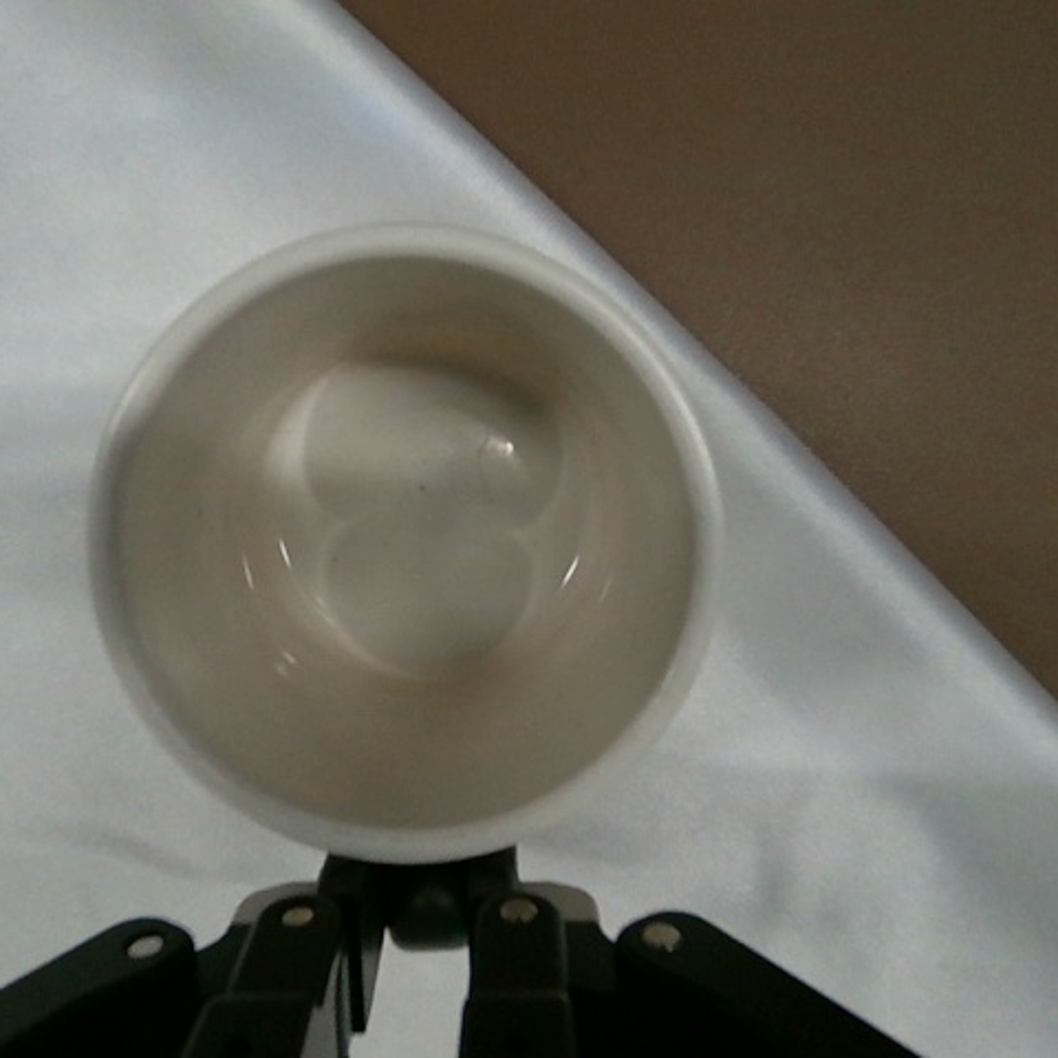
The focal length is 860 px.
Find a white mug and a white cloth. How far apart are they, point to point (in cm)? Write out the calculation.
White mug: at (408, 505), depth ≈ 17.8 cm
White cloth: at (12, 181), depth ≈ 22.2 cm
Gap in the image plane ≈ 13.9 cm
Depth gap = 22.2 − 17.8 = 4.4 cm
Straight-line distance = √(gap in the image plane² + depth gap²) = √(13.9² + 4.4²) = 14.6 cm
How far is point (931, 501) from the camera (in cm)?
22.5
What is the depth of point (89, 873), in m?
0.24
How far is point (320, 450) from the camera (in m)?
0.17
